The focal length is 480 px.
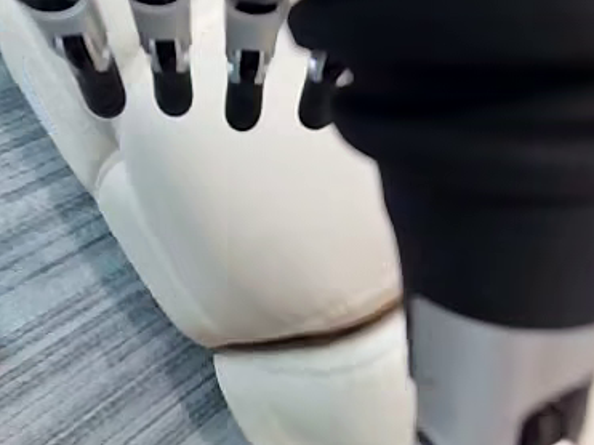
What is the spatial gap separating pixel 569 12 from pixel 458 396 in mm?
56

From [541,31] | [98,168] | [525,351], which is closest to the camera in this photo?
[541,31]

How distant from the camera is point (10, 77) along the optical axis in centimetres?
61.9

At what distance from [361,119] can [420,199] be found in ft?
0.042

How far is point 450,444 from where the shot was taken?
86 mm

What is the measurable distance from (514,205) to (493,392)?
32 mm

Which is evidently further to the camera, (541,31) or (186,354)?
(186,354)

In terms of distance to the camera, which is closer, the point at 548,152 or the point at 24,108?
the point at 548,152

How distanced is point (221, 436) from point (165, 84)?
0.561 meters

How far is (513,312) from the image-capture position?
6.8 cm

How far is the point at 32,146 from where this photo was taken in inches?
23.92

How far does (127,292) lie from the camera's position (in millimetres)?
615

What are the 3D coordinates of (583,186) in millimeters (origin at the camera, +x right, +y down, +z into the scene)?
(30, -4, 55)

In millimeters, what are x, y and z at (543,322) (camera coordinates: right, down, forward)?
(32, 13, 68)

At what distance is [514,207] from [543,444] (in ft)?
0.143

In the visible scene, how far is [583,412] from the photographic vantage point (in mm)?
81

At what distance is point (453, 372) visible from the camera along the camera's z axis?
7.8 centimetres

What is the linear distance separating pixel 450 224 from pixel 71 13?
0.327 ft

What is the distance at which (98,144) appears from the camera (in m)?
0.483

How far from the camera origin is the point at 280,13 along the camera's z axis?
13.2 cm

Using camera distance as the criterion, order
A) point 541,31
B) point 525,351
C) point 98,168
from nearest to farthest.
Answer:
point 541,31 < point 525,351 < point 98,168

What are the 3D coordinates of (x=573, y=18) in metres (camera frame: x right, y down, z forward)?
(0.026, -0.019, 0.049)
